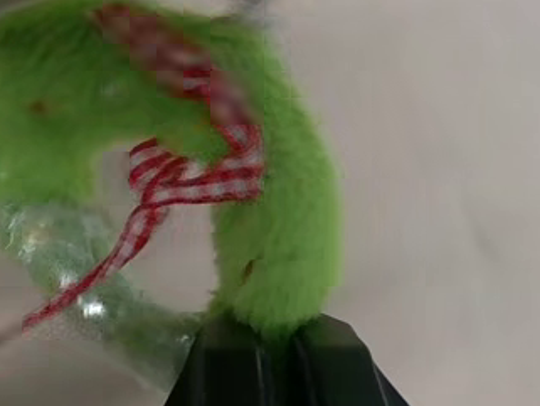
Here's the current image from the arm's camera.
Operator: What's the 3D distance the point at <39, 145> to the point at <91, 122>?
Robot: 0.9 cm
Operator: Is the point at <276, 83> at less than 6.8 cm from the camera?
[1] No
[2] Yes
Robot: [1] No
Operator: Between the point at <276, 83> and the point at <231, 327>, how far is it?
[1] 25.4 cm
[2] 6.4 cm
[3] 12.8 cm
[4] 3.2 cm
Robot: [4] 3.2 cm
